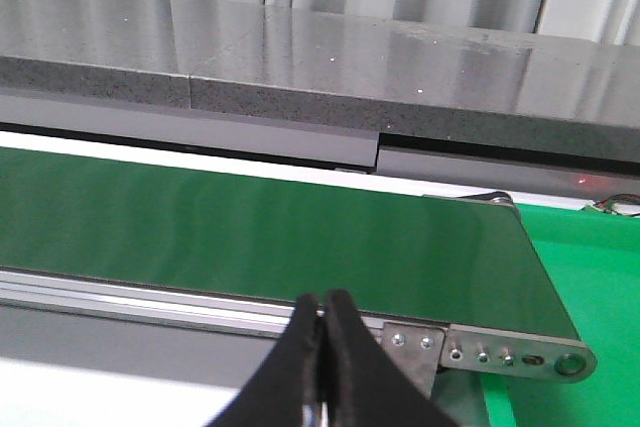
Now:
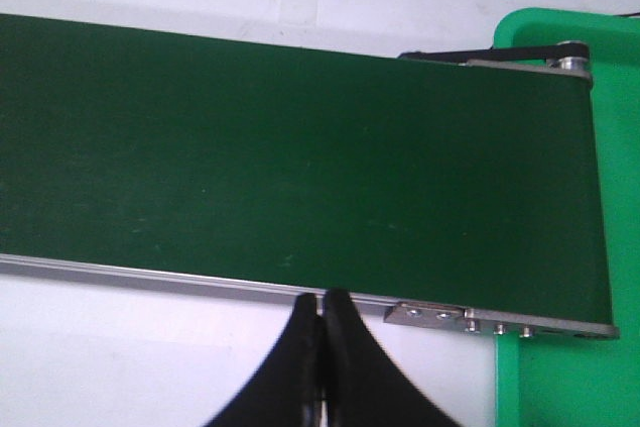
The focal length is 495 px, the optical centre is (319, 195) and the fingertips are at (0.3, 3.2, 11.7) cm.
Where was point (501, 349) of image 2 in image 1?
[494, 406]
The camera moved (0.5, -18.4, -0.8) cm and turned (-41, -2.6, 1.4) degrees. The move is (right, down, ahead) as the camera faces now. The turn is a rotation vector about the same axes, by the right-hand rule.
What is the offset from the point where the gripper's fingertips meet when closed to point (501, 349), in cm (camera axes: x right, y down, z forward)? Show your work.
In image 1: (494, 406)
Lens distortion: small
Without the rotation = (494, 406) rotated by (41, 2.6, -1.4) degrees = (515, 31)
Parallax in y = 31 − 349 = -318 px
Pixels from centre = 31 − 195 = -164 px
Depth = (focal length × move down − pixels from centre × move ahead) / parallax = (495 × (-18.4) − (-164) × (-0.8)) / (-318) = (-9108 − 131.2) / (-318) = -9239.2 / (-318) = 29.1 cm
Right of the camera = (x − centre x) × depth / focal length = (501 − 319) × 29.1 / 495 = 10.7 cm
Down from the camera = (y − centre y) × depth / focal length = (349 − 195) × 29.1 / 495 = 9.1 cm
Offset = (right, down, depth) − fingertips = (10.7, 9.1, 29.1) − (0.3, 3.2, 11.7) = (10.4, 5.9, 17.4) cm
If I closed now, would that point be between the fingertips? no
